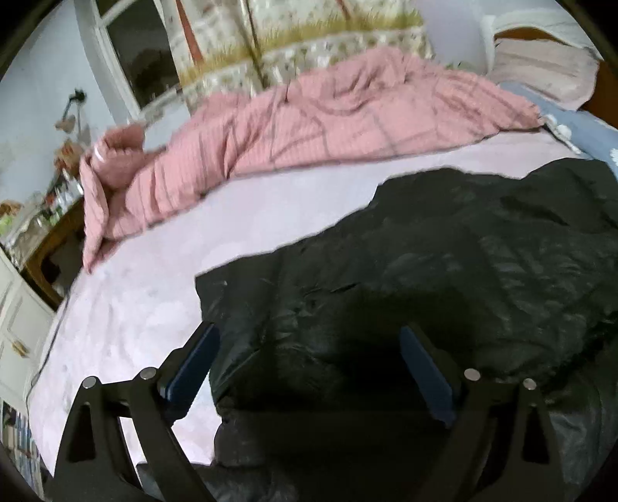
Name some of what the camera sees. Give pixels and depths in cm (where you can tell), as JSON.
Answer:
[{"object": "pale pink bed sheet", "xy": [135, 309], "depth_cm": 30.8}, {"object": "large black shiny padded jacket", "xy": [444, 270]}, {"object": "crumpled pink striped duvet", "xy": [309, 128], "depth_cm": 44.1}]

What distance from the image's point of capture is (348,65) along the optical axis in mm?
488

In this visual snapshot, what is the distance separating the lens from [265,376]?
0.135 meters

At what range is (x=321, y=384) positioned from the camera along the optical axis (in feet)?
0.411

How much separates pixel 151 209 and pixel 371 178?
1.663 ft

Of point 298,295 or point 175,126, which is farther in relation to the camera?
point 175,126

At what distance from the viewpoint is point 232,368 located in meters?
0.146

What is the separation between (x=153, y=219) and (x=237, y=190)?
0.245 meters

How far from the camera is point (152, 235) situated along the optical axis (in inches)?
19.16

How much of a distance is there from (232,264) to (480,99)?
23.20 inches

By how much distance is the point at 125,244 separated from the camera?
19.96 inches

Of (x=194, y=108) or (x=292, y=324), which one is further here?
(x=194, y=108)

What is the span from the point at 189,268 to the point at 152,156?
0.525 metres

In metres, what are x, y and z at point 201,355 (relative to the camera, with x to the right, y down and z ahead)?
(-0.046, 0.042, 0.089)

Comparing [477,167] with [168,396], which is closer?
[168,396]

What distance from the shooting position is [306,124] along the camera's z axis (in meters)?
0.448

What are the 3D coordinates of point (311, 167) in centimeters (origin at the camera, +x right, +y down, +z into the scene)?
(0.7, -17.7, 44.2)

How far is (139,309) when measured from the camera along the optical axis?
1.002 ft
